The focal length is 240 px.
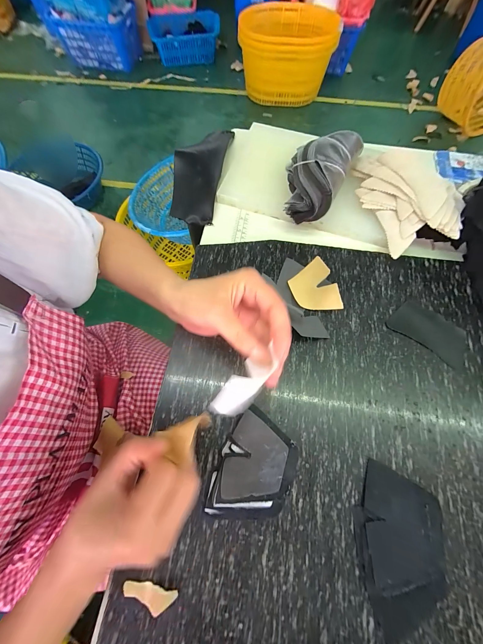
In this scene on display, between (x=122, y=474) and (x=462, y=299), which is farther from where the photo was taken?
(x=462, y=299)

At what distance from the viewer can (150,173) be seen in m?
1.074

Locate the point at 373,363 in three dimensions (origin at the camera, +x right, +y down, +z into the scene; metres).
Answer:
(0.164, 0.052, 0.295)

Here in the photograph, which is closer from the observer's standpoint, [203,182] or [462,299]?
[462,299]

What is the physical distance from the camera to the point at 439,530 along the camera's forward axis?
22.8cm

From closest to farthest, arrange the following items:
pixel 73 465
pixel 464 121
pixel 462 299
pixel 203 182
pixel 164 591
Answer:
pixel 164 591 → pixel 73 465 → pixel 462 299 → pixel 203 182 → pixel 464 121

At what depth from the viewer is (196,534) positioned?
0.765 feet

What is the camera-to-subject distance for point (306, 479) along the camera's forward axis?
0.821ft

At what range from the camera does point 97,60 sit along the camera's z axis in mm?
1835

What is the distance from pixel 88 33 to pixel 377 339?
282.7cm

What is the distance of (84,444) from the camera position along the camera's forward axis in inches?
11.47

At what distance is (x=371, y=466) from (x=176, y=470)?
0.204 m

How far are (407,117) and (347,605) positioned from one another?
2.612 meters

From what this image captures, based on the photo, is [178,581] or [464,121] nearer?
[178,581]

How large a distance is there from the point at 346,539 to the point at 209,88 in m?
2.603

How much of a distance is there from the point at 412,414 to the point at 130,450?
298 millimetres

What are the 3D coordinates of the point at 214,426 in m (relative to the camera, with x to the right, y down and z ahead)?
(-0.030, 0.118, 0.268)

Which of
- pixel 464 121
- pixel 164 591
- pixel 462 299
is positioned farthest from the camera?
pixel 464 121

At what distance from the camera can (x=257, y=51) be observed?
1.554 meters

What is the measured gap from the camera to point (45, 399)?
0.209 m

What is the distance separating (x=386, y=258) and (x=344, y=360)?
0.175 metres

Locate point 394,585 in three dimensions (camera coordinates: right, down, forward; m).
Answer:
(0.137, 0.236, 0.214)

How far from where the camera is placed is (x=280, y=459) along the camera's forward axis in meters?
0.247
